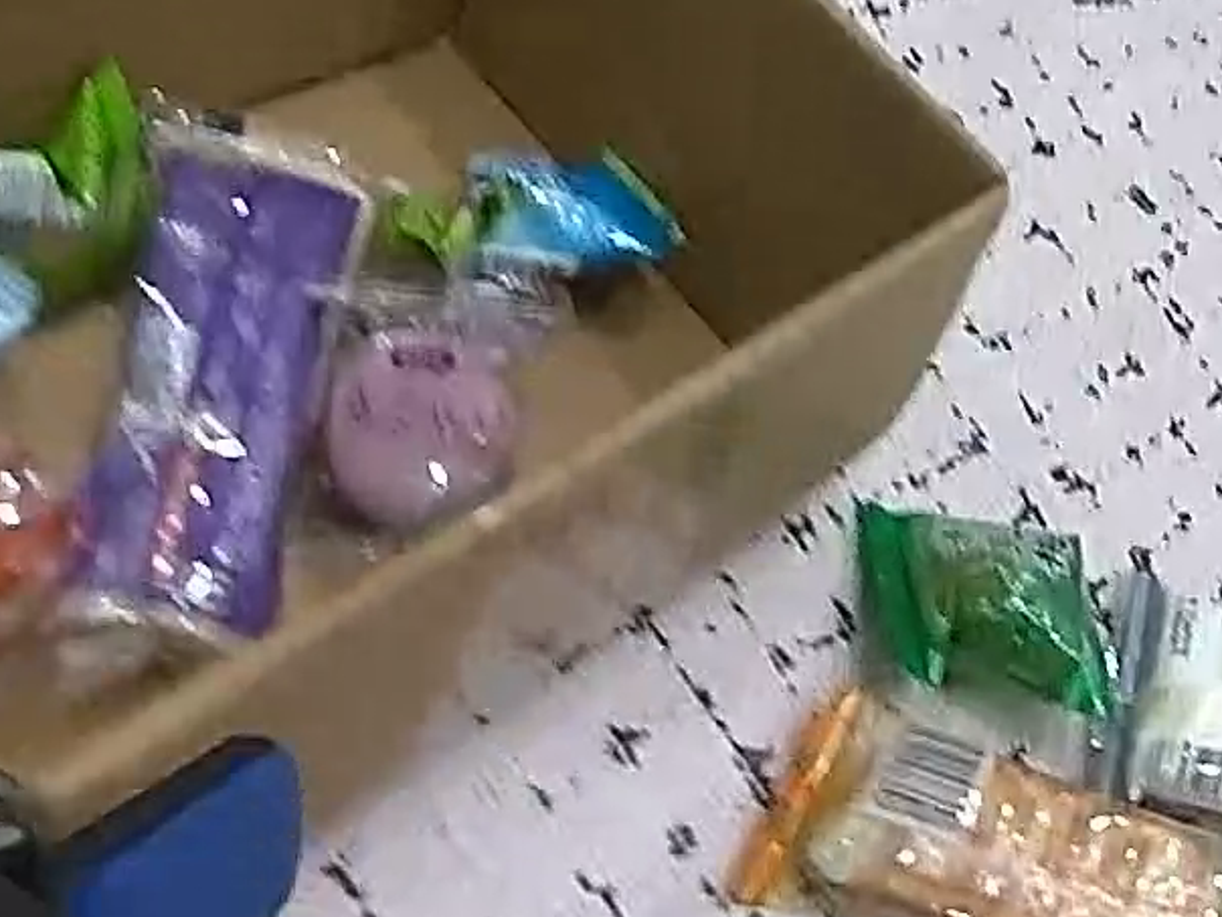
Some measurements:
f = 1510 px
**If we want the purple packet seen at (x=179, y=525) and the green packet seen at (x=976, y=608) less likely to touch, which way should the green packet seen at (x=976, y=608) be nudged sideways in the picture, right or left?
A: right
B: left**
A: right

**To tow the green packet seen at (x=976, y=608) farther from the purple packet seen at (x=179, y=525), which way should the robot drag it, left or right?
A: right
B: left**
A: right

